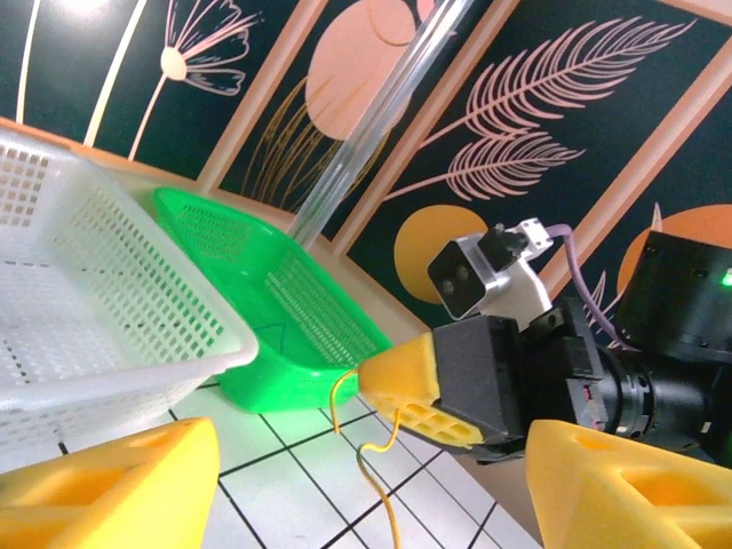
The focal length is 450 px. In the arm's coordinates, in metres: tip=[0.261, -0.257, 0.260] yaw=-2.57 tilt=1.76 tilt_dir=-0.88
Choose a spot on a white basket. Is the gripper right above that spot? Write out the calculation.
White basket: pixel (116, 326)
Going straight down, the gripper lands: below the image
Offset right in the image: about -0.153 m
Offset up in the image: about 0.344 m
Image right, in the arm's axes = (cos(yaw), sin(yaw)) = (cos(-2.57), sin(-2.57)) = (-0.841, -0.541)
Image up, in the arm's axes = (-sin(yaw), cos(yaw)) = (0.541, -0.841)
Move = offset right * image right + offset up * image up = -0.153 * (-0.841, -0.541) + 0.344 * (0.541, -0.841) = (0.315, -0.207) m
Goal = tip + move = (0.261, -0.257) + (0.315, -0.207) = (0.576, -0.464) m
Length of the move = sqrt(0.315^2 + (-0.207)^2) = 0.377 m
Lined up (within 0.02 m)? 0.377 >= 0.02, so no
